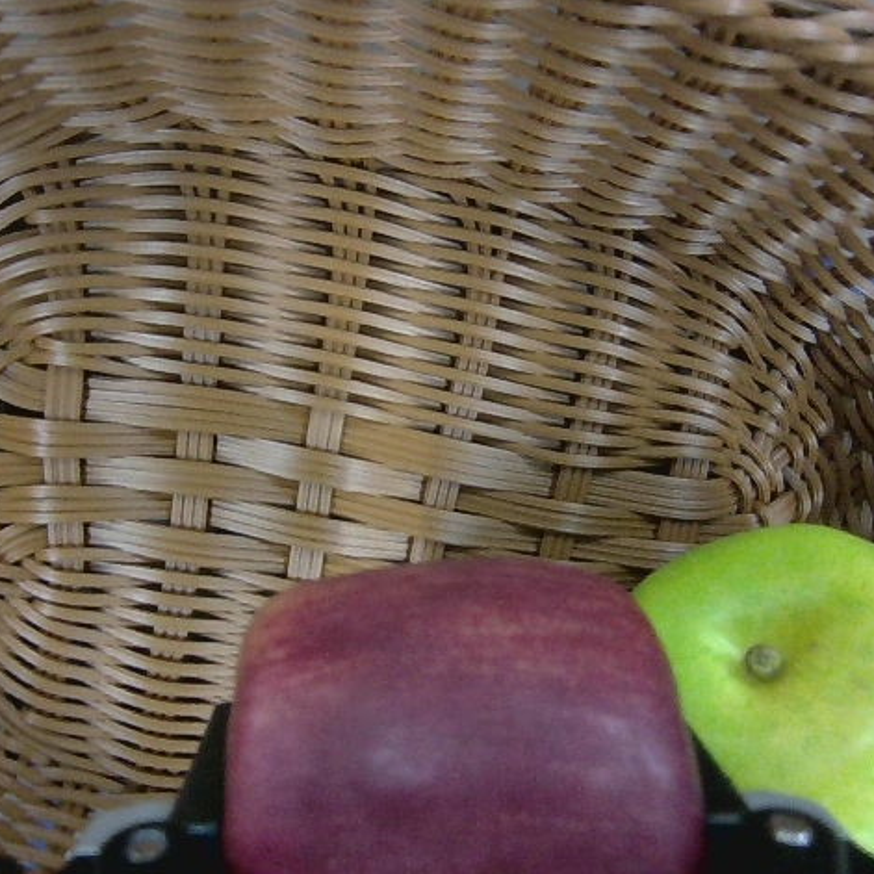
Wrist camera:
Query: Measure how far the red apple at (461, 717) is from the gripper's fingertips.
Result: 3 cm
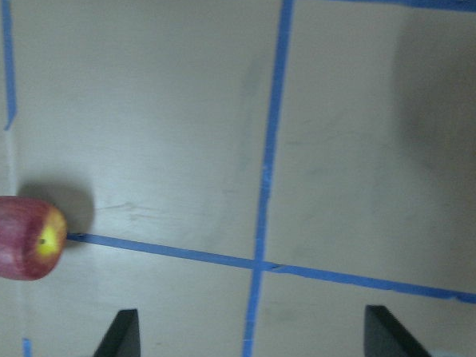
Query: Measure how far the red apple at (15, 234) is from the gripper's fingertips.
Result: 25 cm
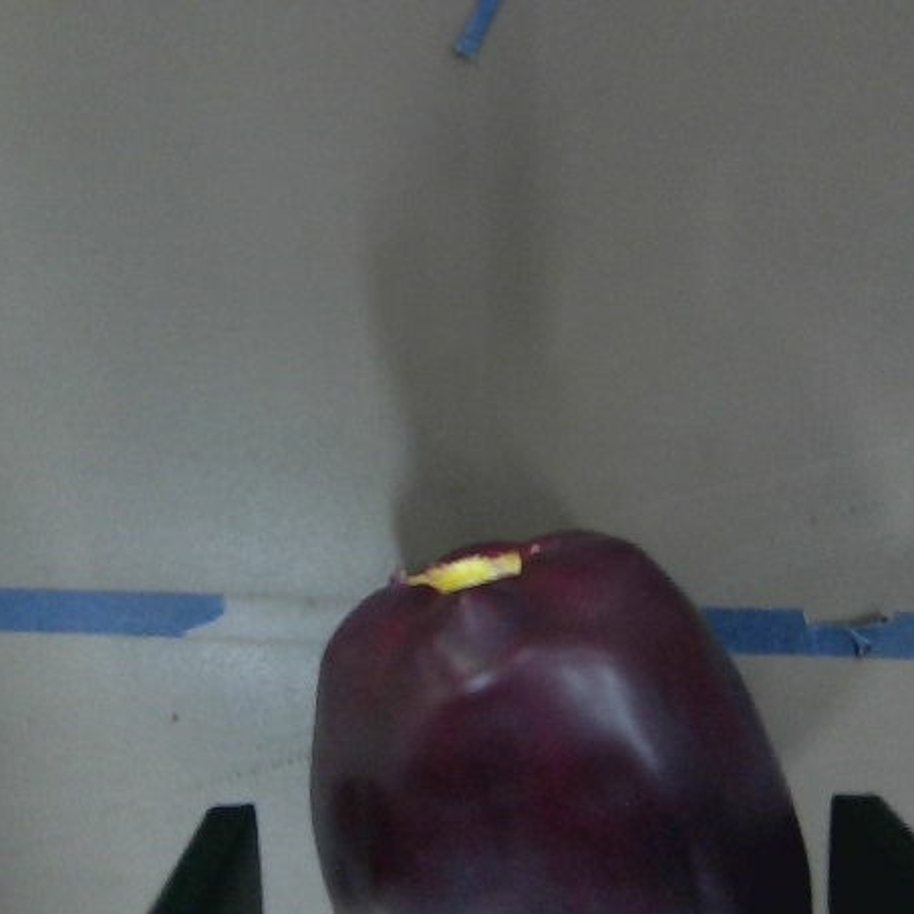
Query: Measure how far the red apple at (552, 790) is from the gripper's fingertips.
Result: 5 cm
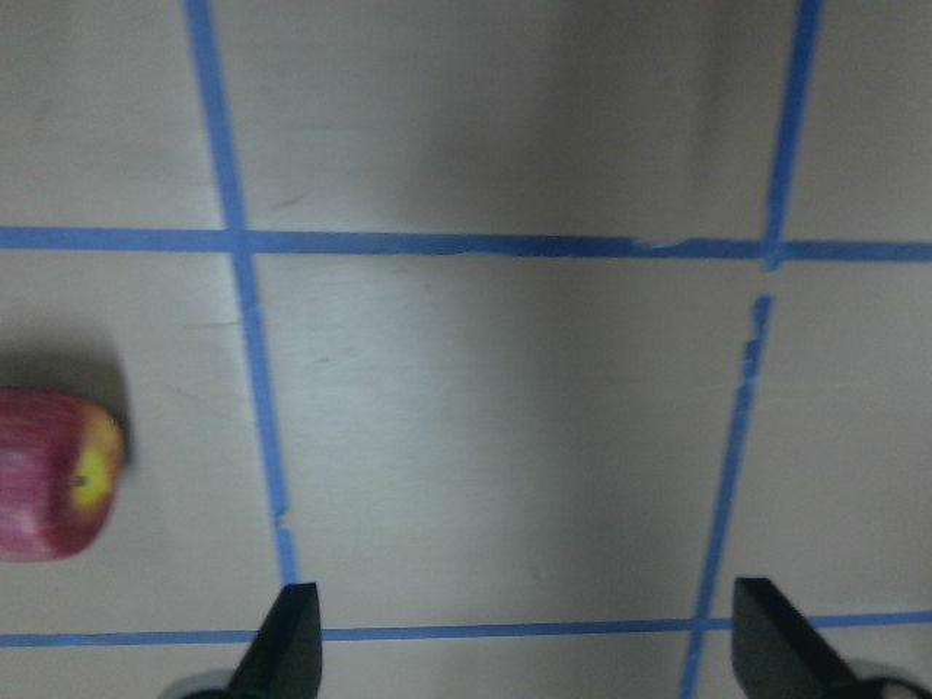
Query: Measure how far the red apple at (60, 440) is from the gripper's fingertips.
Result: 23 cm
